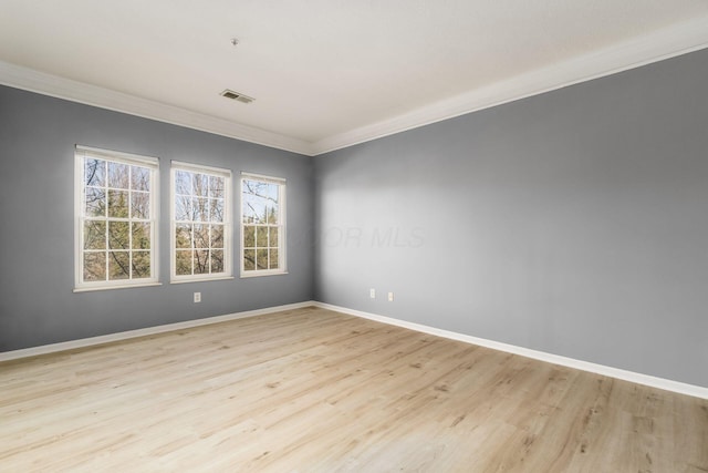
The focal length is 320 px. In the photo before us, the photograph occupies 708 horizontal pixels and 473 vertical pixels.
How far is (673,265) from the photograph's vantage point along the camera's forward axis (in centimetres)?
254

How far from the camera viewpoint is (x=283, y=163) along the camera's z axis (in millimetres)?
5273

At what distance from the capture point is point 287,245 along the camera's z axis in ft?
17.5

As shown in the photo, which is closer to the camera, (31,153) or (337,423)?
(337,423)

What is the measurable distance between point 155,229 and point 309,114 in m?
2.46

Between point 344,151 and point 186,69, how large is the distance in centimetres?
257

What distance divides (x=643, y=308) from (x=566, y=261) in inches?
25.5

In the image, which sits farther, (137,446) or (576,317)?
(576,317)

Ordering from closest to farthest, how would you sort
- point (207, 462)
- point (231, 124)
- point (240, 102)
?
point (207, 462)
point (240, 102)
point (231, 124)

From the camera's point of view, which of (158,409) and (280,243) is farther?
(280,243)

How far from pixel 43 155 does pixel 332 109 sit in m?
3.13

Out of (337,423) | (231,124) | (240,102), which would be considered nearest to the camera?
(337,423)

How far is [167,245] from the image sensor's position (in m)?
4.09

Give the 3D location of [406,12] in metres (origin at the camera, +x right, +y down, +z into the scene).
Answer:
(0.38, -1.63, 2.33)

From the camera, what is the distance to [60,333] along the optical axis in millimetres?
3344

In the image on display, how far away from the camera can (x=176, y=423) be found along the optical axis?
204cm

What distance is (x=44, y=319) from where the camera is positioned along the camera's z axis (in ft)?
10.7

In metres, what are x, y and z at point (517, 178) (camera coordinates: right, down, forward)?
(1.72, -0.61, 3.37)

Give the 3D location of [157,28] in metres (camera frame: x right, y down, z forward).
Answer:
(-1.53, -1.62, 2.49)

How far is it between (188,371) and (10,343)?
6.21ft

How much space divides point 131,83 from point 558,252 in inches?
185

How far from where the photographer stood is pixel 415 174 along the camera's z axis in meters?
4.26

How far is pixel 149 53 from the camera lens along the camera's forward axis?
2.83m
